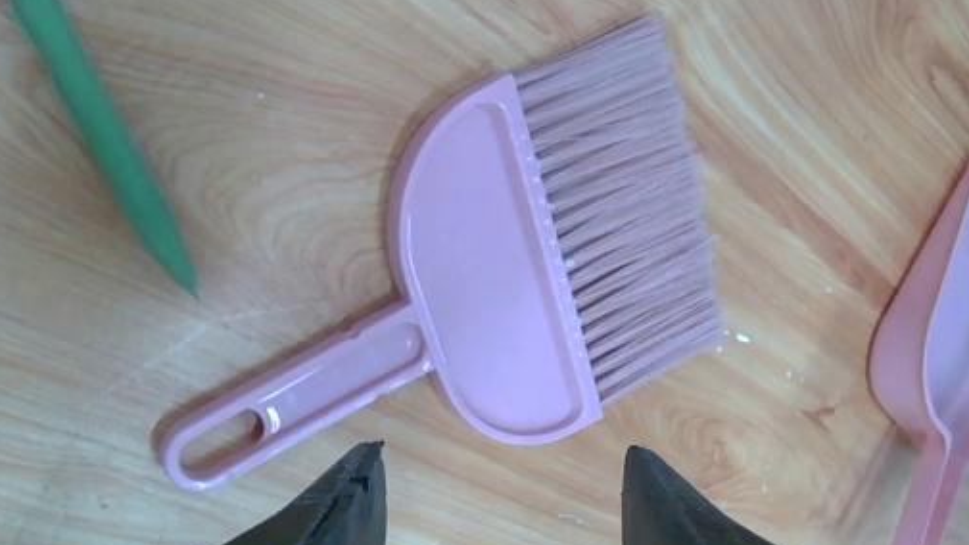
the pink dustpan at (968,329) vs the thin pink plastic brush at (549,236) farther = the pink dustpan
